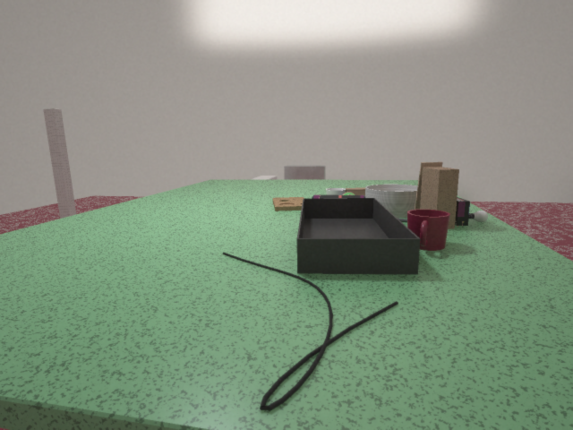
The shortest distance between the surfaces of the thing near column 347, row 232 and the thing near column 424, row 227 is 21 mm.
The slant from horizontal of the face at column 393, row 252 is 90 degrees.
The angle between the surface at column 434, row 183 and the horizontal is 90 degrees.
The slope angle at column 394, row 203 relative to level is 86 degrees.
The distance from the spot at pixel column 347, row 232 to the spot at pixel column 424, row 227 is 182 mm.
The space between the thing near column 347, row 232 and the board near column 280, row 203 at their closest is 116 mm.
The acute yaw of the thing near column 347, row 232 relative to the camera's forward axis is 4 degrees.
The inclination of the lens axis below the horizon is 12 degrees.
